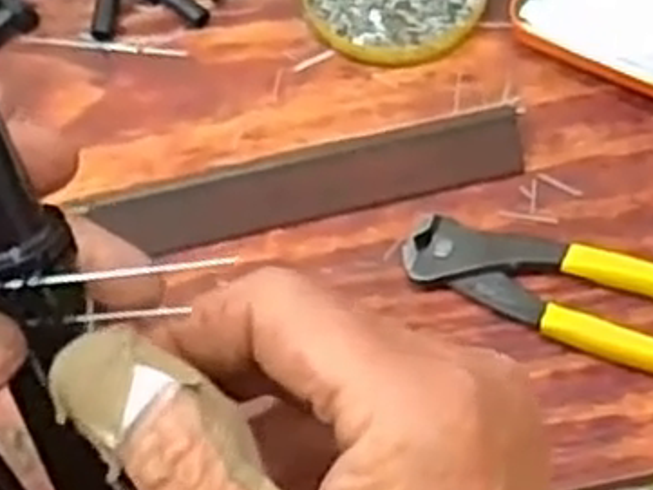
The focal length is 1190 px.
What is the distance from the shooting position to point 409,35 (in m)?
0.536

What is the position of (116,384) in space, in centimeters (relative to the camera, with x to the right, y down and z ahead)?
(-3.9, 2.7, 23.9)

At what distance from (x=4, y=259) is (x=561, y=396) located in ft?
0.845

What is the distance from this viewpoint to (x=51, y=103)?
1.796ft

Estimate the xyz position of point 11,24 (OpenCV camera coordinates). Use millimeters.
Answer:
(-139, -100, 568)

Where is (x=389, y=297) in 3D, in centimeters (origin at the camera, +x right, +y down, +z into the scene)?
(2.6, 2.1, 47.9)

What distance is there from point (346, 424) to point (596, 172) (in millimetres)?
289

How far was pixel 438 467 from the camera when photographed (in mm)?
227

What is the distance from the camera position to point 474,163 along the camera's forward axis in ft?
1.646

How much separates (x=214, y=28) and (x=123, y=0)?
46mm

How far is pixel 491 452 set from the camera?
23.3 cm

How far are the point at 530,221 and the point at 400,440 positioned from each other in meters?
0.271

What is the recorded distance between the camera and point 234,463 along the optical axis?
9.34 inches

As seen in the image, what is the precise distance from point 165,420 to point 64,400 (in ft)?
0.068

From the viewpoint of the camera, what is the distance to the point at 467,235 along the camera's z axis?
1.557 feet

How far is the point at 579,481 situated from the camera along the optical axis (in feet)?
1.405

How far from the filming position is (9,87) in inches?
21.74
